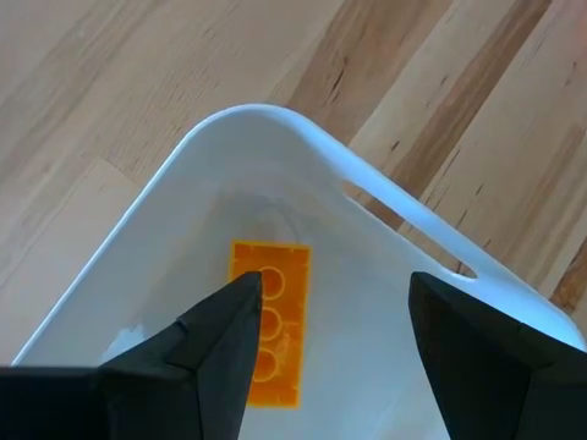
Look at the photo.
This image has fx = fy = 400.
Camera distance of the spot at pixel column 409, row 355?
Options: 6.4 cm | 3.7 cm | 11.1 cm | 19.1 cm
19.1 cm
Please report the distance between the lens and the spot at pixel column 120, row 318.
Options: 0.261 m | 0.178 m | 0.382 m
0.178 m
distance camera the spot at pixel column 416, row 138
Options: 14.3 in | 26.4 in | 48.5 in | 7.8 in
7.8 in
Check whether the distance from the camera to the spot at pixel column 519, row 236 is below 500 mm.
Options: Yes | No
Yes
